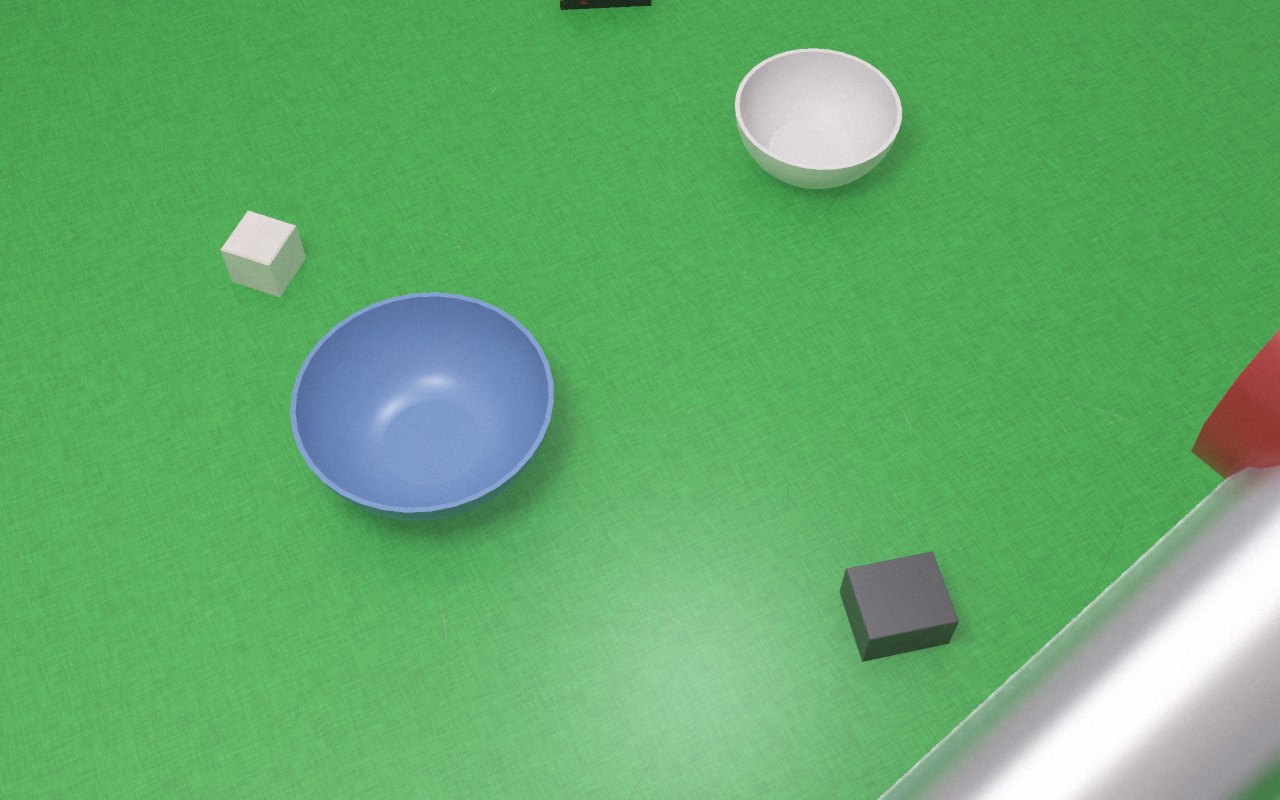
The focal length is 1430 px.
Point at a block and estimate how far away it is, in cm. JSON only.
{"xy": [898, 606], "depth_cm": 77.5}
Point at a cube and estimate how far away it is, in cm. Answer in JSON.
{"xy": [263, 253], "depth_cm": 90.0}
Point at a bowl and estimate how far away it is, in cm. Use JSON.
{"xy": [422, 405], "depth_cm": 87.6}
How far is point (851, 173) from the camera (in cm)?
93.3
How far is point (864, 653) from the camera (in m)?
0.780
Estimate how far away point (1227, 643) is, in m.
0.381
